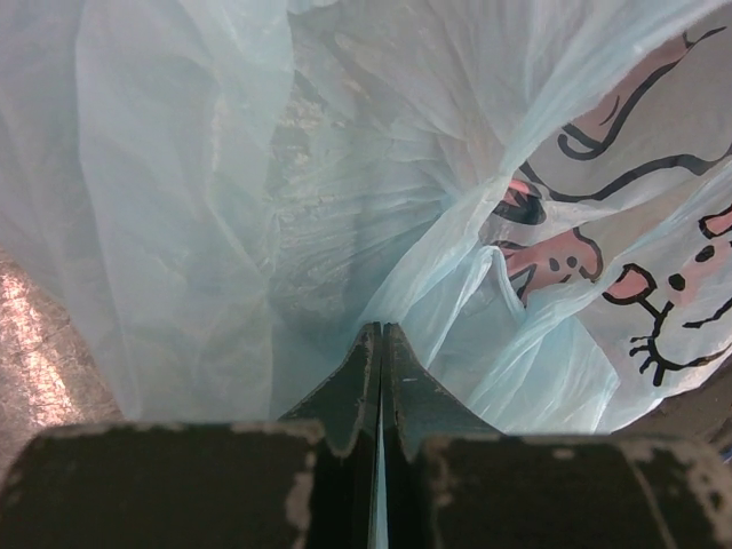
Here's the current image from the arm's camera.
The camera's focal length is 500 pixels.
camera distance difference the spot at pixel (581, 428) vs the spot at pixel (389, 193): 1.0 inches
distance camera to the spot at pixel (498, 263): 6.8 inches
measured depth of the spot at pixel (245, 113): 5.8 inches
the spot at pixel (635, 275) distance to camera: 7.0 inches
the spot at pixel (514, 66) depth: 6.3 inches
estimated 3D distance, the spot at pixel (498, 263) to the spot at pixel (514, 66): 2.6 inches
distance camera to the spot at pixel (420, 192): 6.5 inches
